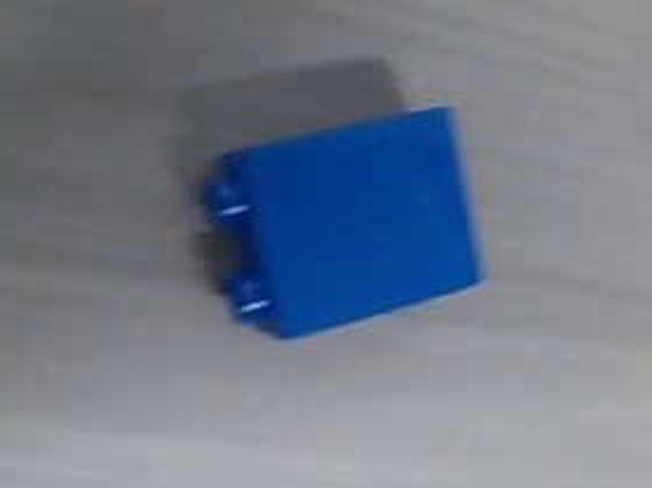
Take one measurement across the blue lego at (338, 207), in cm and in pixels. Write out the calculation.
Actual size: about 3.2 cm
Opposite edges: (320, 132), (366, 319)
Size in pixels = sqrt((366 - 320)^2 + (319 - 132)^2) = 193 px
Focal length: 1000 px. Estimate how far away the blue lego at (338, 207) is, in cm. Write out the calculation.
Distance = focal length * actual size / size in pixels = 1000 * 3.2 / 193 = 16.6 cm
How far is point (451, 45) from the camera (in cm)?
18.8
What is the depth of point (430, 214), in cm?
16.9
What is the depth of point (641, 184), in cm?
20.8
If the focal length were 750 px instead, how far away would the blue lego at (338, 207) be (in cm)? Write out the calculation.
Distance = focal length * actual size / size in pixels = 750 * 3.2 / 193 = 12.4 cm
